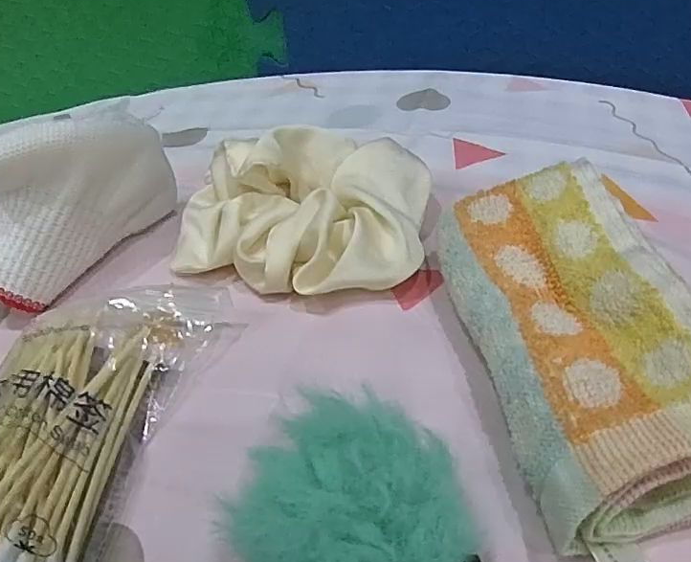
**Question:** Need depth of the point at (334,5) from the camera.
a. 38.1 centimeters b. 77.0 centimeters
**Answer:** a. 38.1 centimeters

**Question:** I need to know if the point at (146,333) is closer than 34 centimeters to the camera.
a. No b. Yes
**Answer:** b. Yes

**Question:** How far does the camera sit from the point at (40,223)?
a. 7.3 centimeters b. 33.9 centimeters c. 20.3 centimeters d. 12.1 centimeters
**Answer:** c. 20.3 centimeters

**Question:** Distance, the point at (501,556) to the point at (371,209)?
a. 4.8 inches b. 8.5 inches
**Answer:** a. 4.8 inches

